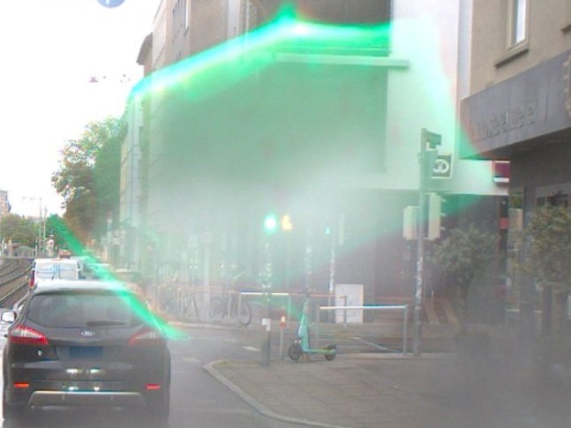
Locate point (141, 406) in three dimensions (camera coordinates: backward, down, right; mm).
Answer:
(-14140, 1829, -1429)

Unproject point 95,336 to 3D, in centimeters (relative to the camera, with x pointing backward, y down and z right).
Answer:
(-1403, 116, -188)

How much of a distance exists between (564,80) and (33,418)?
29.2 ft

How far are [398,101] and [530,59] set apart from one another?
795 inches

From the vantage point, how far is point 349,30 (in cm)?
4206

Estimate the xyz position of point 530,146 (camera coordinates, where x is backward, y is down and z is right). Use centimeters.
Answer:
(-2289, -99, 378)

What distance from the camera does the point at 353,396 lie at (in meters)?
18.1

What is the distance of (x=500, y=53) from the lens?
24.0 metres

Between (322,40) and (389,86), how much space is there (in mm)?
2348

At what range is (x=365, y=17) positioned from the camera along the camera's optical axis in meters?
47.0

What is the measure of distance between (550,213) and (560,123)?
3.95 ft

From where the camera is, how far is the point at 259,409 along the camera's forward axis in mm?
17171

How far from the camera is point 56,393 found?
13851mm

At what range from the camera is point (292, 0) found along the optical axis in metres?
46.7

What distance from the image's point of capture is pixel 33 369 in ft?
45.9

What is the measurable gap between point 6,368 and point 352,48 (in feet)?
95.1

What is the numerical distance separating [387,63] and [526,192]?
18.2 metres

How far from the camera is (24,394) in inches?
546
